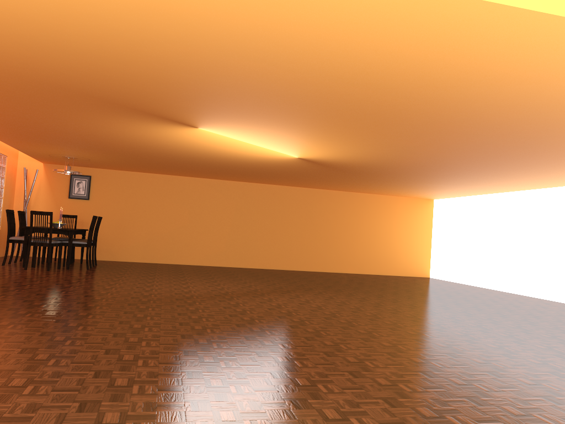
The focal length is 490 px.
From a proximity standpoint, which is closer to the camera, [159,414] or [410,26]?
[159,414]

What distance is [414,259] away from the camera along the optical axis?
10652 millimetres

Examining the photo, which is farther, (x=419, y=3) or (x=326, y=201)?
(x=326, y=201)

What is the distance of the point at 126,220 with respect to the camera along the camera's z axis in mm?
9289

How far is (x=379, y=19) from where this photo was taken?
224 cm

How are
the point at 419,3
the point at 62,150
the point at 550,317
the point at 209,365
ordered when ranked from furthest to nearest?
the point at 62,150
the point at 550,317
the point at 209,365
the point at 419,3

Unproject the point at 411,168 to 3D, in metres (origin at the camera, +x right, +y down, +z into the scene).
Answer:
(1.74, -0.58, 6.59)

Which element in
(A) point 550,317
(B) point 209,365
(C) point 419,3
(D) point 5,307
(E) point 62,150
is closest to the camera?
(C) point 419,3

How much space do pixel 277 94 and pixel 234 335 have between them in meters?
1.73

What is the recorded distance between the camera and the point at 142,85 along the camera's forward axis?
3.55m

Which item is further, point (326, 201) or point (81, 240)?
point (326, 201)

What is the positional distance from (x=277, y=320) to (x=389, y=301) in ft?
7.36

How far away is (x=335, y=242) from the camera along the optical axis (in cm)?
1024

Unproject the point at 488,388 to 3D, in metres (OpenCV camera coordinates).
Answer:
(1.04, 0.89, 2.47)

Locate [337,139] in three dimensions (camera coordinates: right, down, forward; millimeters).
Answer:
(561, -741, 4996)

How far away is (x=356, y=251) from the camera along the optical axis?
34.0 ft

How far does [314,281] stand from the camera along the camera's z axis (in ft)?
25.8

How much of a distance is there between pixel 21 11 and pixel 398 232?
912 centimetres

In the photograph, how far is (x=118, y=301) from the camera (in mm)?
4423

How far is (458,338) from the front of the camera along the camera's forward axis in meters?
3.79

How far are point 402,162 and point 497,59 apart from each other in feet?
11.7

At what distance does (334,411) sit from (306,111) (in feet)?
8.38

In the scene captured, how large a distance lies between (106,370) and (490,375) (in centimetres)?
205
